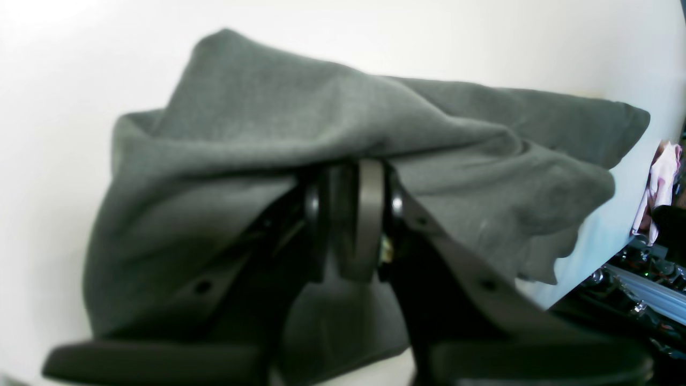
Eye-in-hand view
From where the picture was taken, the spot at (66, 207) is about 8.4 cm away.
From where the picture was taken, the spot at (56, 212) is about 8.4 cm away.
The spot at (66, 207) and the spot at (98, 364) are 6.9 cm apart.
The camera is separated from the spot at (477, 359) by 4.1 cm.
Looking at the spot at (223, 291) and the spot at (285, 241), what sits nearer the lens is the spot at (223, 291).
